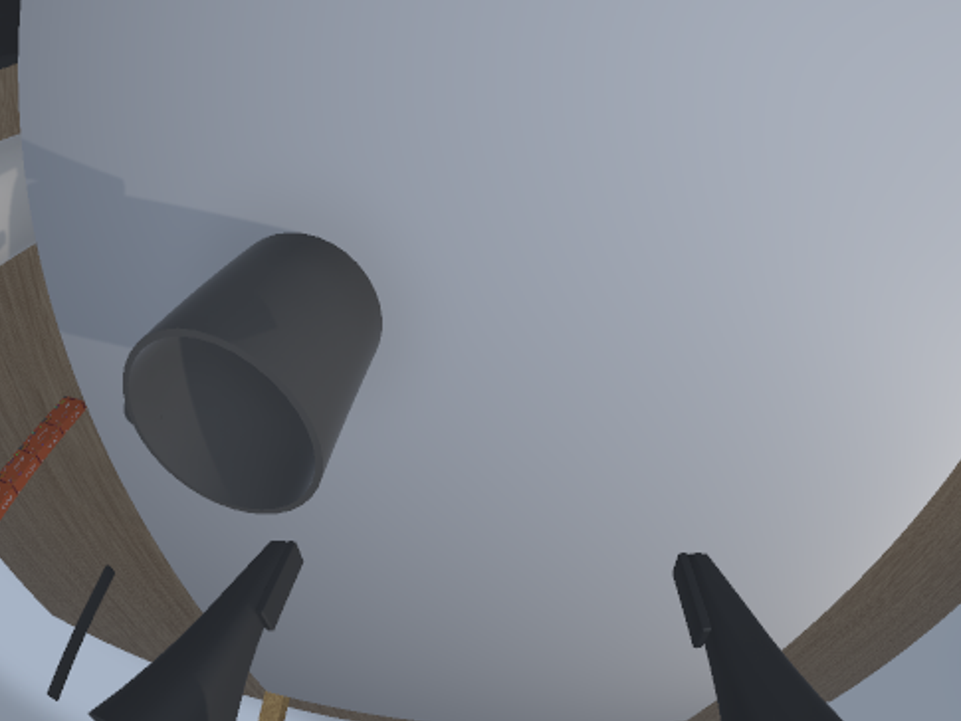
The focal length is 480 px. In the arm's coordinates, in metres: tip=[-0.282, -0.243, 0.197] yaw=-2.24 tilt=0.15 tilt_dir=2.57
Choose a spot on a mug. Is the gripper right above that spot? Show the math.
Mug: at (232, 407)
Going straight down, the gripper lands at: (499, 315)
Gap right in the picture ≈ -0.133 m
Gap up in the picture ≈ -0.025 m
Picture right, in the arm's axes = (cos(yaw), sin(yaw)) = (cos(-2.24), sin(-2.24)) = (-0.620, -0.784)
Picture up, in the arm's axes = (-sin(yaw), cos(yaw)) = (0.784, -0.620)
Move = gap right × picture right + gap up × picture up = -0.133 × (-0.620, -0.784) + (-0.025) × (0.784, -0.620) = (0.063, 0.120) m
Target = tip + move = (-0.282, -0.243) + (0.063, 0.120) = (-0.219, -0.123) m
Length of the move = √(0.063² + 0.120²) = 0.136 m
Lined up (within 0.02 m)? 0.136 ≥ 0.02, so no
